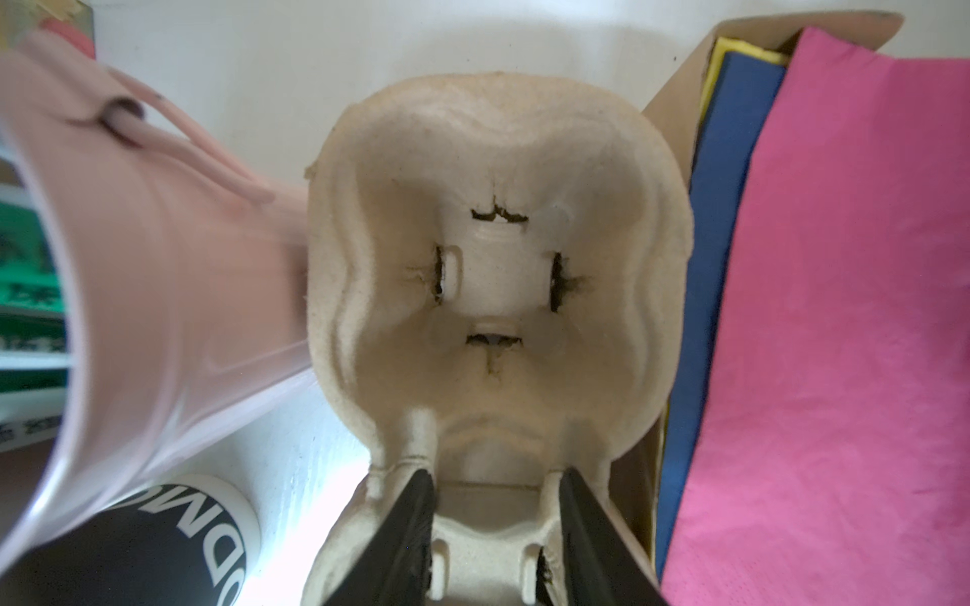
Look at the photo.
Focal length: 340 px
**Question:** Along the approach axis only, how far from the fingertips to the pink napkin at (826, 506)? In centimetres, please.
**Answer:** Approx. 0.7 cm.

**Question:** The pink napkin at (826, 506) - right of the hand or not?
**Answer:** Yes.

